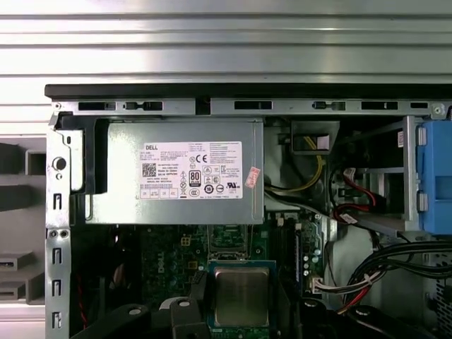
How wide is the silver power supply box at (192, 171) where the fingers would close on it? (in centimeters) 7.9 centimeters
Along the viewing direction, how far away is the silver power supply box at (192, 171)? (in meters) 0.209 meters
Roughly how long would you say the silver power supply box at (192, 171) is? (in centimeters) 11.6 centimeters
